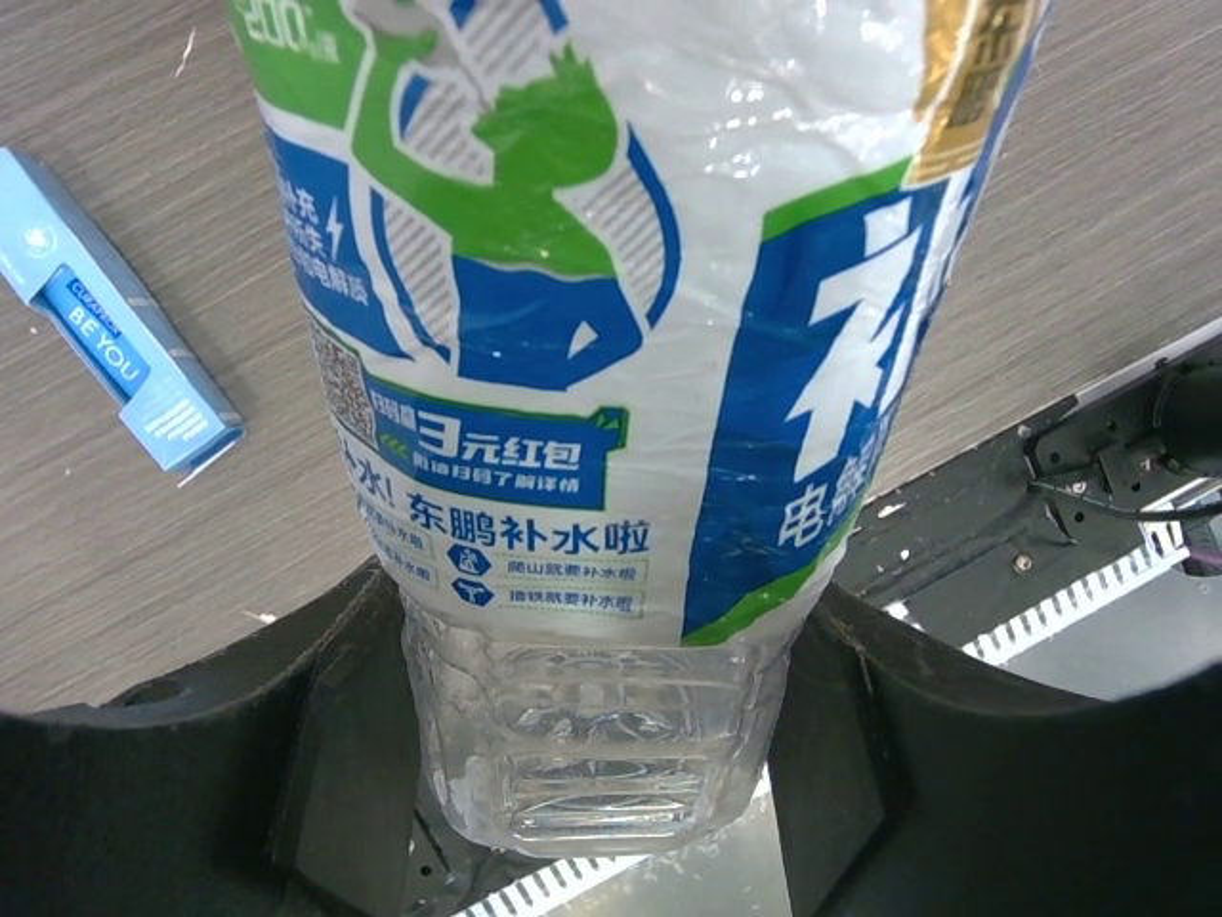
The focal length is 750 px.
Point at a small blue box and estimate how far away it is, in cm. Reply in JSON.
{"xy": [62, 266], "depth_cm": 34.6}
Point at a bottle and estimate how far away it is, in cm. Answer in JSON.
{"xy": [621, 253], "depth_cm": 5.6}
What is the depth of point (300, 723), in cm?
8.0
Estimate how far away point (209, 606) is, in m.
0.399
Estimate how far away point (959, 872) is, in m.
0.065
